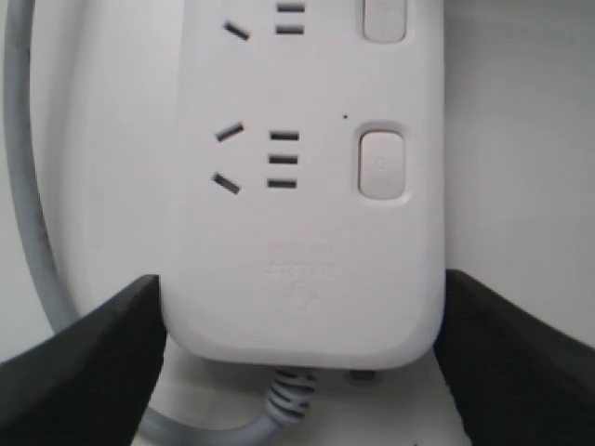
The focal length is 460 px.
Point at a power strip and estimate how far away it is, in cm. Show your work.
Pixel: (304, 259)
Edge pixels: (171, 184), (442, 184)
Apparent size = 442 - 171 = 271 px
Real size ~ 6.8 cm
Depth = focal length * real size / apparent size = 460 * 6.8 / 271 = 11.5 cm
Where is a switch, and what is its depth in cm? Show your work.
Pixel: (381, 148)
Edge pixels: (382, 131), (382, 199)
Apparent size = 199 - 131 = 68 px
Real size ~ 1.7 cm
Depth = focal length * real size / apparent size = 460 * 1.7 / 68 = 11.5 cm
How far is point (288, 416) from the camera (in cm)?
11.7
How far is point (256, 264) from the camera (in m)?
0.11
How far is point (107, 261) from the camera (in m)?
0.14
